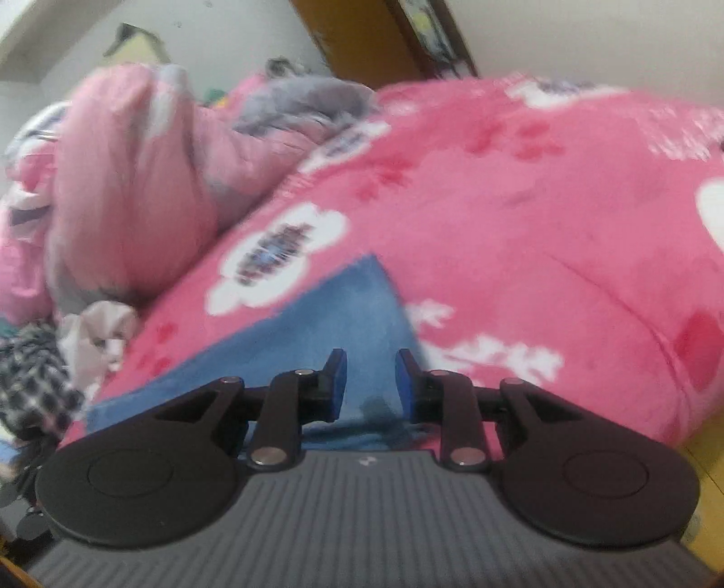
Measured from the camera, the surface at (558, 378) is 16 cm away.
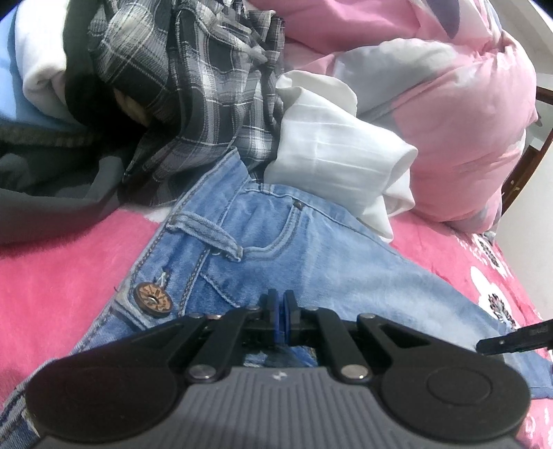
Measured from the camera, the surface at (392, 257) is 25 cm away.
